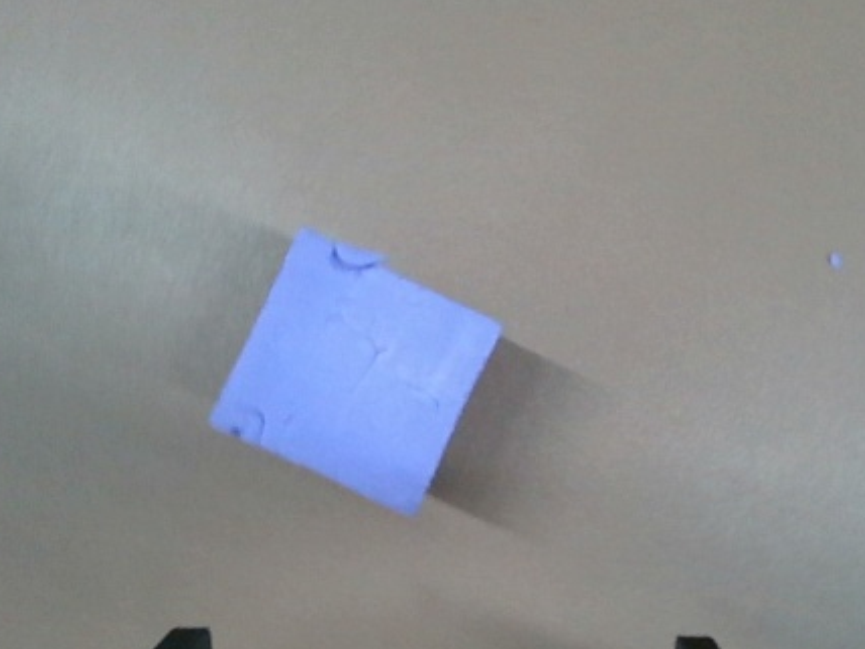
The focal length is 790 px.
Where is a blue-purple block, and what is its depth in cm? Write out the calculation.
Location: (358, 366)
Edges: (255, 321), (458, 416)
Size in pixels = sqrt((458 - 255)^2 + (416 - 321)^2) = 224 px
True size ≈ 6.1 cm
Depth = focal length * true size / size in pixels = 790 * 6.1 / 224 = 21.5 cm
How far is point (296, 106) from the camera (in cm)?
27.0
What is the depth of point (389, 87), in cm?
27.0
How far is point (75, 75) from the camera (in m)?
0.269
